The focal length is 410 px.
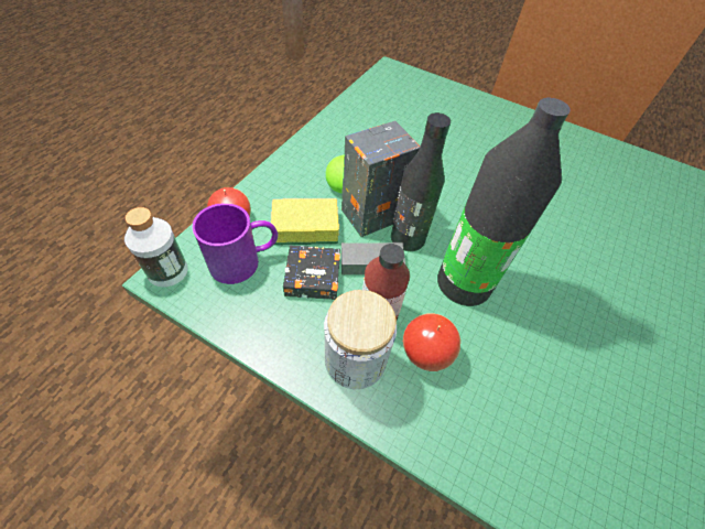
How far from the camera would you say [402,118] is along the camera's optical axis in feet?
2.92

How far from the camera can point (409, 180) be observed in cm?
56.8

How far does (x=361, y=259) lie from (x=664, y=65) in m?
1.33

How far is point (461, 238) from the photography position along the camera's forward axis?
21.17 inches

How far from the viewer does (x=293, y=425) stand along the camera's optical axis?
3.832 feet

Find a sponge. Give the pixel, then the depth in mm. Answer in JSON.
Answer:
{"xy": [305, 220], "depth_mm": 653}

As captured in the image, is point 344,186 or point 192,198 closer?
point 344,186

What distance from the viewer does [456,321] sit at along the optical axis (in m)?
0.60

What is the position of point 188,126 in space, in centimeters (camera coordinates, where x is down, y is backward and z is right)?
(-65.3, -192.6, -77.3)

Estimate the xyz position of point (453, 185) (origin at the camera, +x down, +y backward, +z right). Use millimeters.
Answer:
(-150, -776, 192)

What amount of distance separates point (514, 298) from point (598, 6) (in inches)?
46.64

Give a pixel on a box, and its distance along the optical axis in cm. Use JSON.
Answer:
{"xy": [312, 272], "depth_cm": 60.7}

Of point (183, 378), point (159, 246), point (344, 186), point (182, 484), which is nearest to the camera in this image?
point (159, 246)

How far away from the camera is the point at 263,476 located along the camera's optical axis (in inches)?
42.87

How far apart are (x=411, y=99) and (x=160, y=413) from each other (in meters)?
1.08

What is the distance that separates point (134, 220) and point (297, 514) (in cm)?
87.9

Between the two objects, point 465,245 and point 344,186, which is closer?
point 465,245

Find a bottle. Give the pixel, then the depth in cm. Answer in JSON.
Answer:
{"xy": [503, 206], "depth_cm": 45.3}

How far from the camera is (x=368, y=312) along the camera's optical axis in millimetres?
468

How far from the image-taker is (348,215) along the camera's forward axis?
0.70 m

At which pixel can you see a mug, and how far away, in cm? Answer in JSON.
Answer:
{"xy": [235, 254], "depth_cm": 56.8}
